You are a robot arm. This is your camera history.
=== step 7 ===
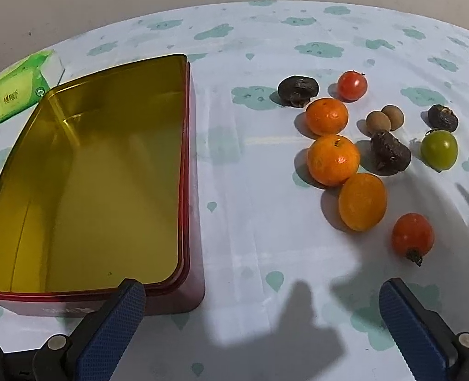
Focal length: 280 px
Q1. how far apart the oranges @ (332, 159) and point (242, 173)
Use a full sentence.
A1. As the crow flies, the oranges @ (332, 159) to point (242, 173) is 73 mm.

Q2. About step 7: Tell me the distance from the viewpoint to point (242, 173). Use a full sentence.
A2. Relative to the camera, point (242, 173) sits at a depth of 227 mm.

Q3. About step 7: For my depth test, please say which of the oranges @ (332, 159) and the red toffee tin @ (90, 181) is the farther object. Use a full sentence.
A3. Of the pair the oranges @ (332, 159) and the red toffee tin @ (90, 181), the one farther out is the red toffee tin.

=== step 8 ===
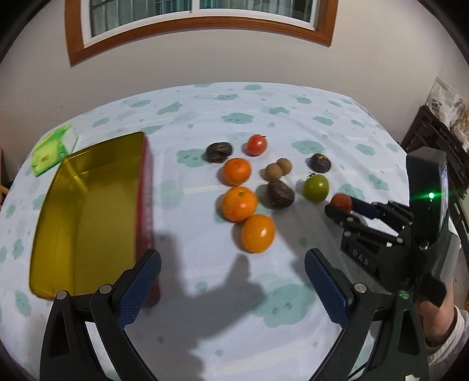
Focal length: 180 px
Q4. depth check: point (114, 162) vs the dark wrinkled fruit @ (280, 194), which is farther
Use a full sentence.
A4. Between point (114, 162) and the dark wrinkled fruit @ (280, 194), the more distant from the lens is point (114, 162).

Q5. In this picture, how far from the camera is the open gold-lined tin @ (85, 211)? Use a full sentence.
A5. The scene depth at the open gold-lined tin @ (85, 211) is 206 mm.

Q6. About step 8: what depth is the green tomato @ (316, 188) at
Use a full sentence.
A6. The distance from the camera to the green tomato @ (316, 188) is 217 mm.

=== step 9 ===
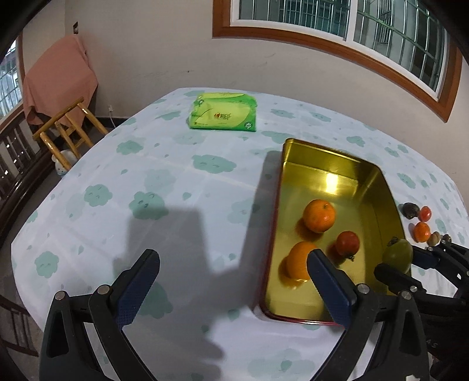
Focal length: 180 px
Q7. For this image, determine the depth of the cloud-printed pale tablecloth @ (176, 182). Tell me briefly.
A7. The cloud-printed pale tablecloth @ (176, 182) sits 253 mm from the camera.

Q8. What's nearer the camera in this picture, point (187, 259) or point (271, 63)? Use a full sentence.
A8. Between point (187, 259) and point (271, 63), the one that comes first in depth is point (187, 259).

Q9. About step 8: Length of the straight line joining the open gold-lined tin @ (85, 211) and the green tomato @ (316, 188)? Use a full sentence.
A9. The real-world distance between the open gold-lined tin @ (85, 211) and the green tomato @ (316, 188) is approximately 333 mm.

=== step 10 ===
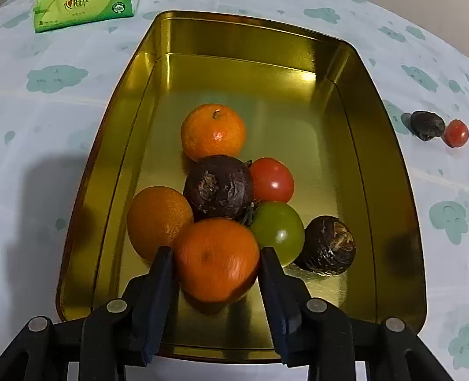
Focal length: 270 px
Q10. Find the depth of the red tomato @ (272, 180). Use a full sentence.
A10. The distance from the camera to the red tomato @ (272, 180) is 152 mm.

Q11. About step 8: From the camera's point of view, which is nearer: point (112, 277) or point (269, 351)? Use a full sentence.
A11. Of point (269, 351) and point (112, 277), the one nearer the lens is point (269, 351).

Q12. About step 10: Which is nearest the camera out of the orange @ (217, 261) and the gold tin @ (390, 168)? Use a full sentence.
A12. Of the orange @ (217, 261) and the gold tin @ (390, 168), the camera is closer to the orange.

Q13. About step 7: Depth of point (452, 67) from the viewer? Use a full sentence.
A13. From the look of it, point (452, 67) is 338 mm from the camera.

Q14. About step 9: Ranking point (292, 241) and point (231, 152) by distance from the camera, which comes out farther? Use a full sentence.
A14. From the camera's viewpoint, the farther of point (292, 241) and point (231, 152) is point (231, 152).

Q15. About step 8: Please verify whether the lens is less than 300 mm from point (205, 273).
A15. Yes

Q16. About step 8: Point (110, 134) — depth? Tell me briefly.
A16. The depth of point (110, 134) is 323 mm.

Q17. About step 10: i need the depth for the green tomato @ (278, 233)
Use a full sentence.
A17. The distance between the camera and the green tomato @ (278, 233) comes out to 132 mm.

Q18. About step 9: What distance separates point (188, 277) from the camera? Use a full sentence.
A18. From where the picture was taken, point (188, 277) is about 169 mm away.

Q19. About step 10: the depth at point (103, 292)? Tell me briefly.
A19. The range from the camera to point (103, 292) is 131 mm.

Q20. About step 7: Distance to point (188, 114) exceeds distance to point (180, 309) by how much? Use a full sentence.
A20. Measured from the camera, point (188, 114) sits behind point (180, 309) by 45 mm.

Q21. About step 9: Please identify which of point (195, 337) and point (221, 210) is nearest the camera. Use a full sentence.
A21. In the comparison between point (195, 337) and point (221, 210), the closer to the camera is point (195, 337).

